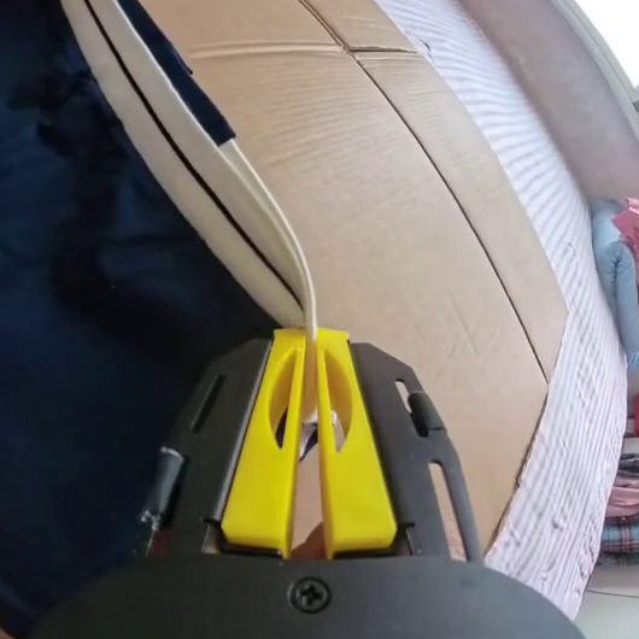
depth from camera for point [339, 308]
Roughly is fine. 344 mm.
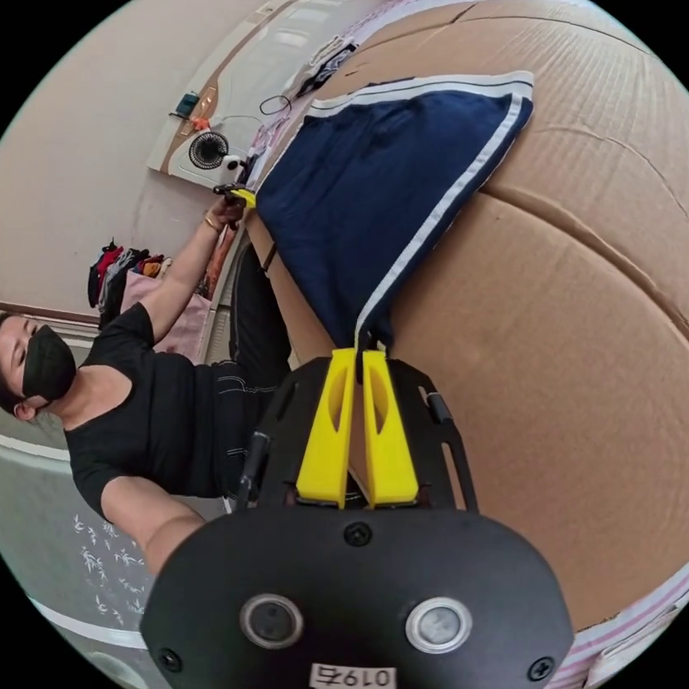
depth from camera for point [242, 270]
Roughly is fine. 715 mm.
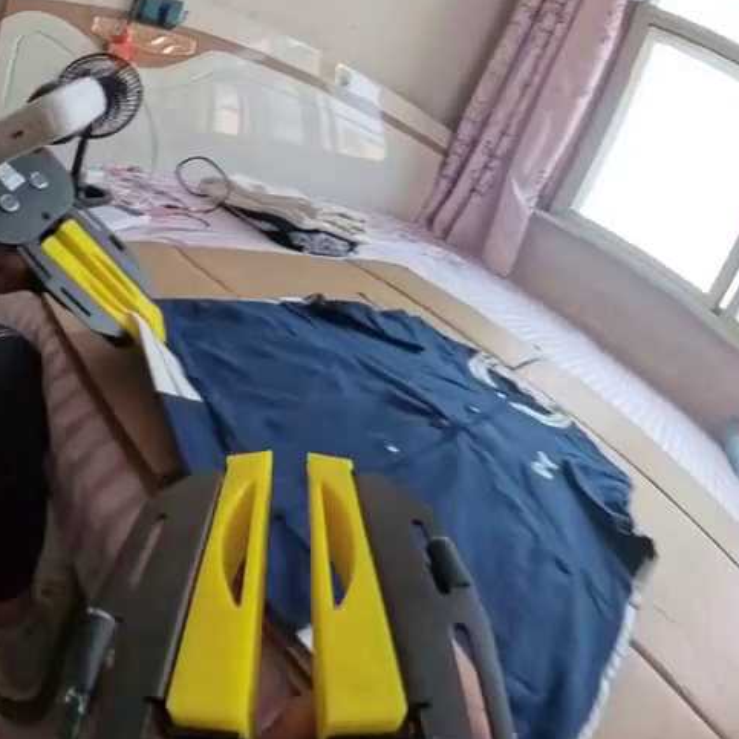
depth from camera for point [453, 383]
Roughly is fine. 712 mm.
